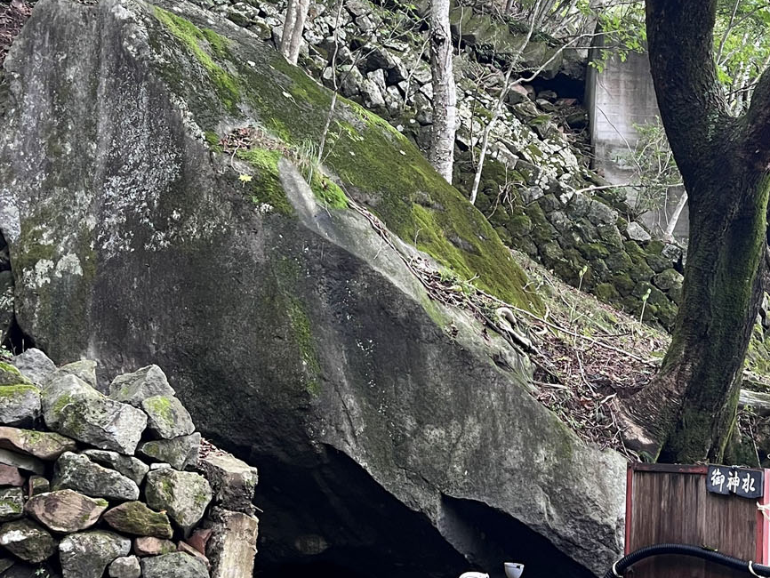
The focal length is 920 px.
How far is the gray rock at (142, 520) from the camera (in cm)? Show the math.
Edges: (103, 520), (171, 523)
Actual span ~ 34.8 cm
Span in the image = sqrt((171 - 103)**2 + (523 - 520)**2) = 68 px
Distance = focal length * actual span / span in the image = 920 * 34.8 / 68 = 470.8 cm
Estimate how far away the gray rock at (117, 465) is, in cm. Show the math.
Edges: (85, 449), (143, 480)
Actual span ~ 34.3 cm
Span in the image = sqrt((143 - 85)**2 + (480 - 449)**2) = 66 px
Distance = focal length * actual span / span in the image = 920 * 34.3 / 66 = 478.1 cm
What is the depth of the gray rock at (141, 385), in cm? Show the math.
Edges: (110, 396), (167, 378)
Actual span ~ 35.0 cm
Span in the image = sqrt((167 - 110)**2 + (396 - 378)**2) = 60 px
Distance = focal length * actual span / span in the image = 920 * 35.0 / 60 = 536.7 cm
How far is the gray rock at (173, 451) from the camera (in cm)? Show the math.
Edges: (138, 451), (201, 440)
Actual span ~ 35.0 cm
Span in the image = sqrt((201 - 138)**2 + (451 - 440)**2) = 64 px
Distance = focal length * actual span / span in the image = 920 * 35.0 / 64 = 503.1 cm
